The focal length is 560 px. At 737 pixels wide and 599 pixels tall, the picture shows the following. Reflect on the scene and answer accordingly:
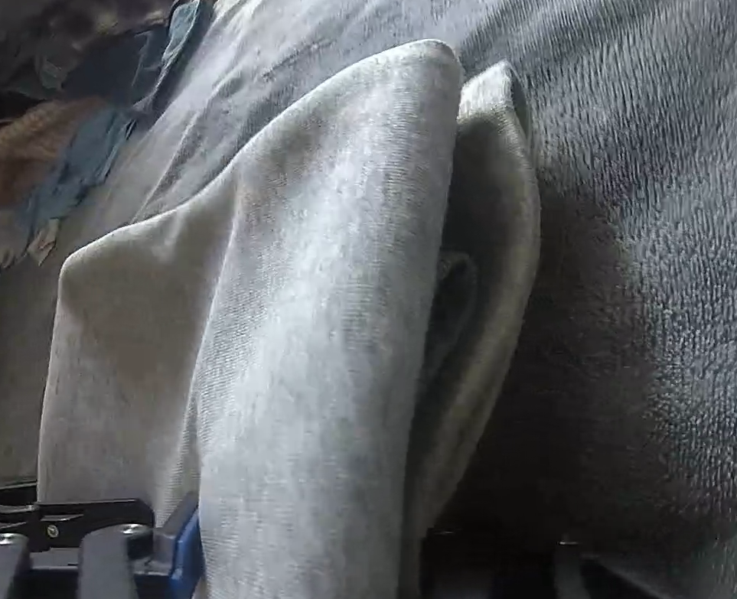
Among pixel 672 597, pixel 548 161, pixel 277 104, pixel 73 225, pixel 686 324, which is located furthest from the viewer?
pixel 73 225

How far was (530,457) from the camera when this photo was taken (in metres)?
0.12

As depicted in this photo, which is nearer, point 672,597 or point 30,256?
point 672,597

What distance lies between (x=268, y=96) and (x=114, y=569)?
295 millimetres

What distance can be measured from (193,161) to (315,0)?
135 millimetres

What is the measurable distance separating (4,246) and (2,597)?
0.84 m

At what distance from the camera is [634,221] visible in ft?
0.40

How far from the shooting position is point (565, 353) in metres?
0.13

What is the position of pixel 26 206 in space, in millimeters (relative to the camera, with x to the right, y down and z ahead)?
(-453, -138, 667)

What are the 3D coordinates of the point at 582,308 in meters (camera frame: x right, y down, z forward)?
(0.050, 0.001, 0.126)

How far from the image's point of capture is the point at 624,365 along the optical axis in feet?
0.38

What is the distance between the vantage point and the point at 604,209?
12.7 cm

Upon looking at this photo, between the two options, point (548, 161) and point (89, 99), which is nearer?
point (548, 161)

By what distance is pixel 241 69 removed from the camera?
1.195 feet

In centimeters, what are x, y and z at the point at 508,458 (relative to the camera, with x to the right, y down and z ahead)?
(3.3, 3.6, 12.6)

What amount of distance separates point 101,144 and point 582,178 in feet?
1.82

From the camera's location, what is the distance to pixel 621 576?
75mm

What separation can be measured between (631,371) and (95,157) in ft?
1.93

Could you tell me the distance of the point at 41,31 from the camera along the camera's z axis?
0.54m

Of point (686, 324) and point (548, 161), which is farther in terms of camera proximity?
point (548, 161)

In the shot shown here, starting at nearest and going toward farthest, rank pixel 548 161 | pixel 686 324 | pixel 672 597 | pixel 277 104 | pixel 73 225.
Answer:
1. pixel 672 597
2. pixel 686 324
3. pixel 548 161
4. pixel 277 104
5. pixel 73 225

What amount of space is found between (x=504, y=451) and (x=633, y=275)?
0.05 m

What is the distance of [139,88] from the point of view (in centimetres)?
53.7
